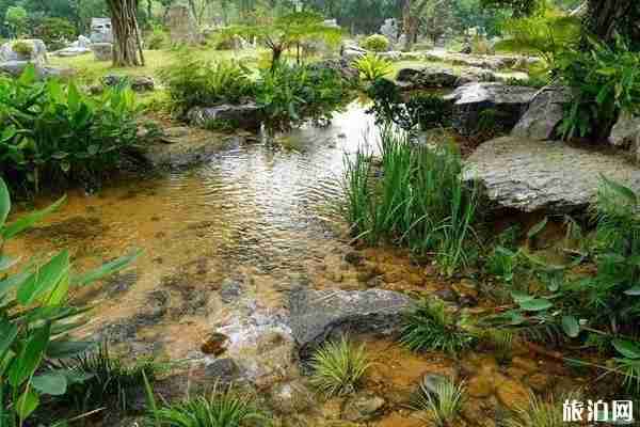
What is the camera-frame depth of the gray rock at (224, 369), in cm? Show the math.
Edges: (205, 369), (239, 369)
Real size parallel to the image plane ≈ 15.1 cm
Size in pixels = 239 - 205 = 34 px
Focal length ≈ 450 px
Distance from the camera = focal length * real size / size in pixels = 450 * 15.1 / 34 = 199.9 cm
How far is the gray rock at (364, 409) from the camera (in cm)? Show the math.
Edges: (343, 407), (384, 407)
Real size parallel to the image plane ≈ 16.4 cm
Size in pixels = 384 - 343 = 41 px
Distance from the camera = focal length * real size / size in pixels = 450 * 16.4 / 41 = 180.0 cm
